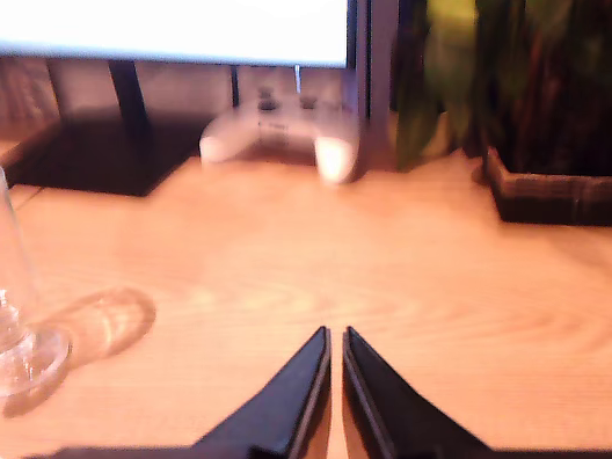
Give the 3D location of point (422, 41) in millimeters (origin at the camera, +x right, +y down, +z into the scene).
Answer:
(98, -159, 442)

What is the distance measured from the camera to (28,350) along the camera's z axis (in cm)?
31.9

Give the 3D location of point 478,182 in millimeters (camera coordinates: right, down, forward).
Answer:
(150, -41, 455)

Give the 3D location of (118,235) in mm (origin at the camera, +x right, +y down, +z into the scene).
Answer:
(-146, 5, 420)

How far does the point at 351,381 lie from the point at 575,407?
20.5 cm

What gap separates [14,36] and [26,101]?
0.20 metres

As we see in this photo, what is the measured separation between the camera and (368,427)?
9.0cm

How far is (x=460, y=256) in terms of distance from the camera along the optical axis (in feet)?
1.20

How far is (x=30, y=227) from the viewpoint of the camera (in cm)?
43.9

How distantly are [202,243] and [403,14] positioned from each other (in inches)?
10.48

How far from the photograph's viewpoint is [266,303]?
33.9cm

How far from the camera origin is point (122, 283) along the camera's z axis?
0.37 metres

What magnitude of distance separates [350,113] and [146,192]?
0.20 meters

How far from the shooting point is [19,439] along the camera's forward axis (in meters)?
0.27

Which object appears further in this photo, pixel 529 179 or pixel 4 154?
pixel 4 154

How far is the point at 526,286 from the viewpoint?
335 millimetres

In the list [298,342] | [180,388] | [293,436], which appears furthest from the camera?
[298,342]

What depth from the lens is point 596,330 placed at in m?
0.30

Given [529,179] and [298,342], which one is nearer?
[298,342]

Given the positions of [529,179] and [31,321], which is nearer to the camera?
[31,321]

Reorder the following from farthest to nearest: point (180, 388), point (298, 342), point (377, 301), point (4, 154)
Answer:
point (4, 154) → point (377, 301) → point (298, 342) → point (180, 388)

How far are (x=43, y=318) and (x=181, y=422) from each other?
0.14 m

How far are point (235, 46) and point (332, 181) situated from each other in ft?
0.45
